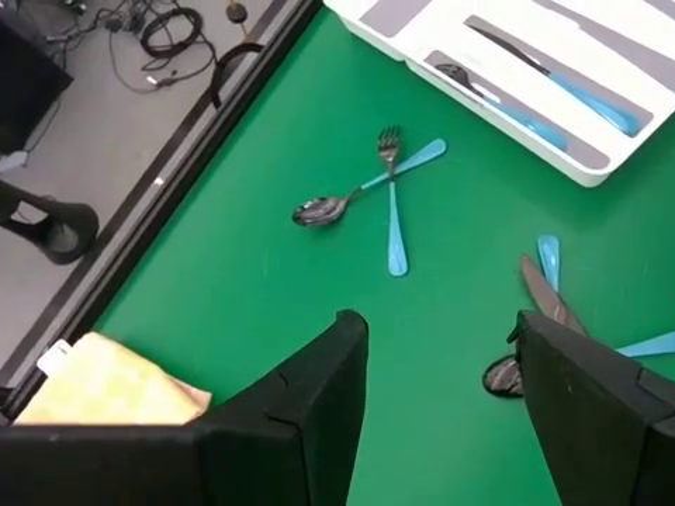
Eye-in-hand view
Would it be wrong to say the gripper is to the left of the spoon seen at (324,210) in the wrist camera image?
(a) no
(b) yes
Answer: b
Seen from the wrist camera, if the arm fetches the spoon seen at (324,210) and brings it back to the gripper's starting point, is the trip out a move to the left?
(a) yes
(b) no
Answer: a
